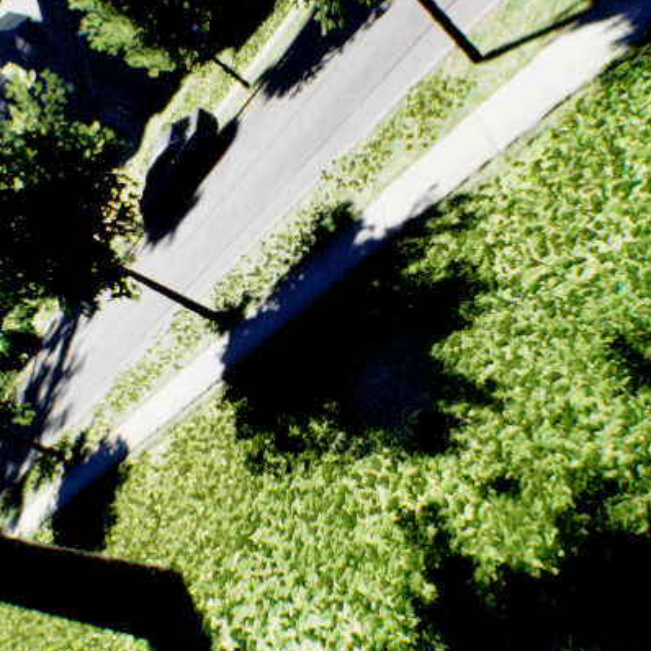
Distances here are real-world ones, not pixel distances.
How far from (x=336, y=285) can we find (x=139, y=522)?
5422mm

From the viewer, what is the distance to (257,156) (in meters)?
14.3

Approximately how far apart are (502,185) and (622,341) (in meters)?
2.79

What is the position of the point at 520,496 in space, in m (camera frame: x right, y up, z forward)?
(1.37, -1.21, 3.89)

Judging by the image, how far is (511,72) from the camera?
23.0 ft

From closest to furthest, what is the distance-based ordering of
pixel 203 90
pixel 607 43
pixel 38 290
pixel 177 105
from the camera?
pixel 607 43
pixel 38 290
pixel 203 90
pixel 177 105

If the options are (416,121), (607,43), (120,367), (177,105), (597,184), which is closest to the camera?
(597,184)

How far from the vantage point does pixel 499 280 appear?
5.35 m

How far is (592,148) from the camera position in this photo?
5.34 meters

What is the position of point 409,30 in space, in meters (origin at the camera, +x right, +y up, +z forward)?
(1.63, 5.88, 10.32)

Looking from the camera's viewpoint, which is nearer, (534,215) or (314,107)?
(534,215)

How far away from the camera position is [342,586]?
15.7 ft

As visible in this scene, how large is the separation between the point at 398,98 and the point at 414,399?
19.9 feet

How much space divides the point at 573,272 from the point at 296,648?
417cm

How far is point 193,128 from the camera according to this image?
17.4m

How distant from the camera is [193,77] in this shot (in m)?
27.2

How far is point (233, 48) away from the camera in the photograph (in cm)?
2379

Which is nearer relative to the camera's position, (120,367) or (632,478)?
(632,478)

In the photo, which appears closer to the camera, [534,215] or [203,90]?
[534,215]

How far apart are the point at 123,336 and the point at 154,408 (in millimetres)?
6154

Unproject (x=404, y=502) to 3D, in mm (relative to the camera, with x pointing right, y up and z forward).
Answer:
(688, -1576, 4814)

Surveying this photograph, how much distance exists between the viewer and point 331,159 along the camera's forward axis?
10451 millimetres

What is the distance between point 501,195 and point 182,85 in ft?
88.6
